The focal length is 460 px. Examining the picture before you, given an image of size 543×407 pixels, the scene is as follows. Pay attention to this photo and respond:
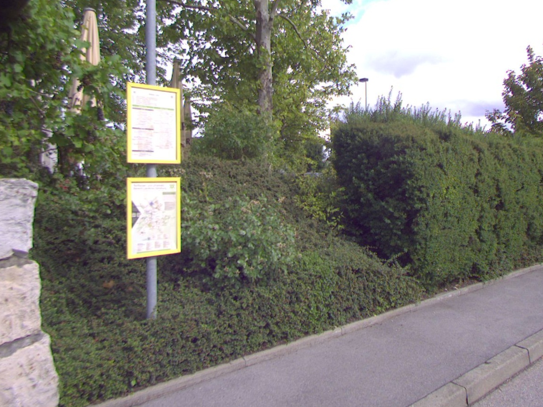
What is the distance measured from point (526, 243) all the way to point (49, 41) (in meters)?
6.23

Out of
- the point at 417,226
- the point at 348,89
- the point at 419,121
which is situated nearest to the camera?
the point at 417,226

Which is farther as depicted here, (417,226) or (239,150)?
(239,150)

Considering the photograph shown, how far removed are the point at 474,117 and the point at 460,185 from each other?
9.78 ft

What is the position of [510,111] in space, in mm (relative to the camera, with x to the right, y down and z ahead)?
(11111, -4110, 20445)

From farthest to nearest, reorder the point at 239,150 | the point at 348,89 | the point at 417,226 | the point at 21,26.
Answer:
1. the point at 348,89
2. the point at 239,150
3. the point at 417,226
4. the point at 21,26

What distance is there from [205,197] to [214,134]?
1579mm

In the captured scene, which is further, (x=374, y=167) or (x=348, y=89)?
(x=348, y=89)

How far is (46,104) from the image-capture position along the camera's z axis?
4.06 metres

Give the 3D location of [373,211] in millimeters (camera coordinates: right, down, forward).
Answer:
(1087, 79, 4808)

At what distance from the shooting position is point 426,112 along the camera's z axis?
602 centimetres

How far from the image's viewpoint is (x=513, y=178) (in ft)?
18.9

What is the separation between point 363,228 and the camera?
16.4 feet

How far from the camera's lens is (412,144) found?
4467 mm

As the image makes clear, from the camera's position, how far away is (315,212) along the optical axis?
4845 millimetres

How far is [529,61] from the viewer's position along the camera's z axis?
19895mm

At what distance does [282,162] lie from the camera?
6144 millimetres

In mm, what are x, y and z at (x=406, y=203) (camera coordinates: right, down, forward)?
(1396, -1, 4677)

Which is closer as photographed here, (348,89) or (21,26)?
(21,26)

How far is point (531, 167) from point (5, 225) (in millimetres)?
6134

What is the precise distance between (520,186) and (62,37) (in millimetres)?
5592

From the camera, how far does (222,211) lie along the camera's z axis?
4.09 m

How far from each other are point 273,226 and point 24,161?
248cm
